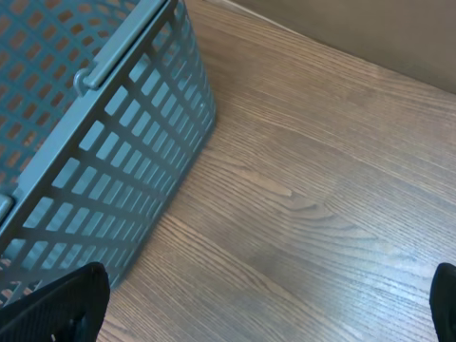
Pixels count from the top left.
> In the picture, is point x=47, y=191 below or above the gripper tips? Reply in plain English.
In the picture, point x=47, y=191 is above the gripper tips.
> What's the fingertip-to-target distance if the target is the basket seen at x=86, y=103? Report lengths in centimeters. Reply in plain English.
19.8 centimetres, roughly.
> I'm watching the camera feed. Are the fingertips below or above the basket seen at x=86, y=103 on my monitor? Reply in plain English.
In the photo, the fingertips are below the basket seen at x=86, y=103.
